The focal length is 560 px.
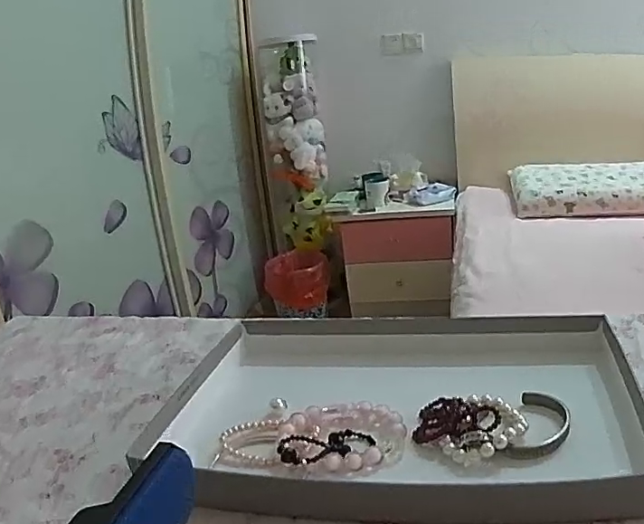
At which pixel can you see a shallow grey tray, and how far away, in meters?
[429,500], 0.272 meters

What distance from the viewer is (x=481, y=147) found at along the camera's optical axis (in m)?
2.195

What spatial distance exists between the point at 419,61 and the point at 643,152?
102.1 cm

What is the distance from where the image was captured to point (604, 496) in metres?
0.246

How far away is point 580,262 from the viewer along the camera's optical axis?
4.595ft

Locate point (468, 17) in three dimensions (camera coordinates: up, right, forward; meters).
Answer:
(1.027, 0.576, 2.116)

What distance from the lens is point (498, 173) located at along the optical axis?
86.76 inches

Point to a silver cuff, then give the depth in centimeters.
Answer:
(551, 425), 34.3 centimeters

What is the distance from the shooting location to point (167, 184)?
1.766 meters

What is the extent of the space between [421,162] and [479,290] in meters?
1.132

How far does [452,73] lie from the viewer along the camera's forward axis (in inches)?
84.99

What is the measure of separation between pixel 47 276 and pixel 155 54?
2.699 feet

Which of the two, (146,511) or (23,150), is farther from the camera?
(23,150)

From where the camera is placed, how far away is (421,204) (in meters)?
2.125

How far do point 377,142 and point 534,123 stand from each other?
67.2cm

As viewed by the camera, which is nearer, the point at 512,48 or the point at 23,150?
the point at 23,150

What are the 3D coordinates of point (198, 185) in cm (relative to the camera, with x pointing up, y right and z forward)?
(27.6, -45.1, 197.8)

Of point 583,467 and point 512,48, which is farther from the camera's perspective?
point 512,48

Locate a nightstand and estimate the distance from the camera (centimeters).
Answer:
(397, 258), 215.2 centimeters

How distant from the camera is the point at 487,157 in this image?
7.219ft
